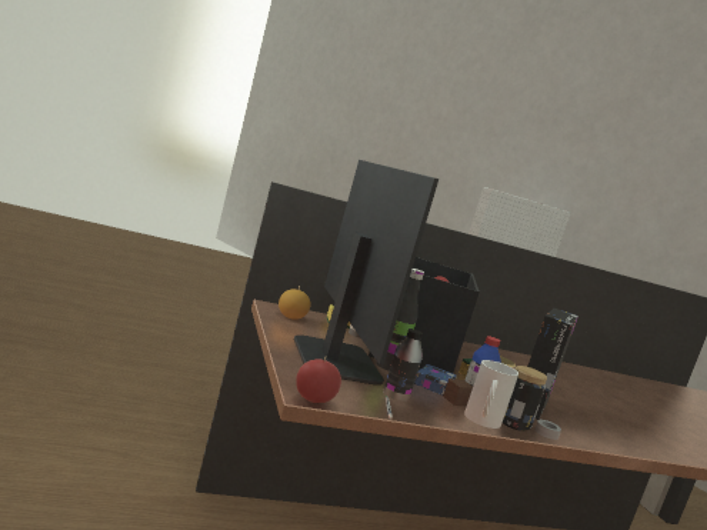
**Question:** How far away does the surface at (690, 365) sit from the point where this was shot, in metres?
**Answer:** I'd estimate 2.23 m.

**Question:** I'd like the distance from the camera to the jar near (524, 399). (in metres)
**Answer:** I'd say 1.19 m.

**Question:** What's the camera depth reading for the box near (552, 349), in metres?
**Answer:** It's roughly 1.28 m from the lens.

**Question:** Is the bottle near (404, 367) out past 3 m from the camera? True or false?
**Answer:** False.

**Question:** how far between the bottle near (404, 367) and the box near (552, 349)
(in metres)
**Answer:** Looks like 0.34 m.

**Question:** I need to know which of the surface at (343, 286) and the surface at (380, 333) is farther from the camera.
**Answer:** The surface at (343, 286) is the more distant one.

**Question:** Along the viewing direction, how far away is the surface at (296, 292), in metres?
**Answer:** Roughly 1.54 m.

